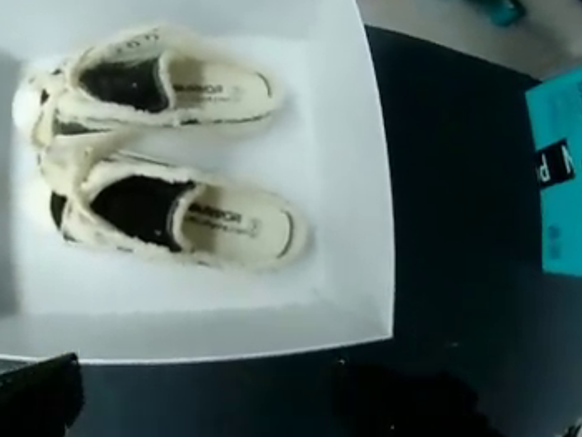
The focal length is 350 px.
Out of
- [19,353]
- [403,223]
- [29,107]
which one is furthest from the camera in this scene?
[403,223]

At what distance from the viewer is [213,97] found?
320mm

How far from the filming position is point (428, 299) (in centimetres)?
39.5

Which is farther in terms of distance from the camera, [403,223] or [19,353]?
[403,223]

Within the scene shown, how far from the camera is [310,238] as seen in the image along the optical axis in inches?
14.10

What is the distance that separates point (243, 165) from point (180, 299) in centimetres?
14.7

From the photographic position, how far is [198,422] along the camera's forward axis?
32.2cm

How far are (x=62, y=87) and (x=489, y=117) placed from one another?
52.7cm

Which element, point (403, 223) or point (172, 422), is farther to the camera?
point (403, 223)

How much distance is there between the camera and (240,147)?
0.345 m

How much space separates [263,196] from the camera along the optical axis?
30.6 centimetres

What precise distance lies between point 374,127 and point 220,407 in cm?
30.7

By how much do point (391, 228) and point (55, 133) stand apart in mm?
291

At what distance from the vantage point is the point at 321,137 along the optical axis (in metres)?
0.345

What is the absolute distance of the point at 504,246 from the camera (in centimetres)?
43.4

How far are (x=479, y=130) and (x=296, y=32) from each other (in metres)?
0.280

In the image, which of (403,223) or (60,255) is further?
(403,223)

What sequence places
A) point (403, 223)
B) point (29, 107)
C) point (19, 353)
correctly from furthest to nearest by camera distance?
1. point (403, 223)
2. point (29, 107)
3. point (19, 353)

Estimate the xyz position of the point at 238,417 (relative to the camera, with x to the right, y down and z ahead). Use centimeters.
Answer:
(-4.7, 21.4, 33.3)

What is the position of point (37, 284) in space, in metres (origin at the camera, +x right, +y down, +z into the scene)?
(-0.256, 0.067, 0.287)

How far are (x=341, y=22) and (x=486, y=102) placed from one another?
305 millimetres

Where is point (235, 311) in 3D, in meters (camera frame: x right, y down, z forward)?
(-0.052, 0.090, 0.331)

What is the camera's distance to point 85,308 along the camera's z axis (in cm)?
30.0
